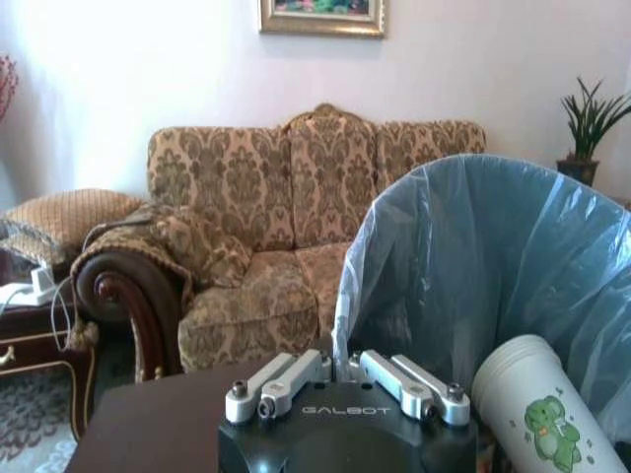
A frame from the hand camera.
1. Report the depth value at the cup near (539, 419).
A: 125 cm
B: 70 cm
C: 22 cm
D: 39 cm
C
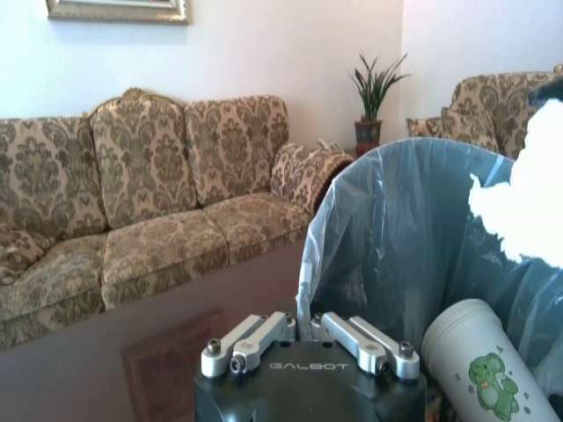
2. Report the depth value at pixel (33, 177).
A: 73 cm
B: 152 cm
B
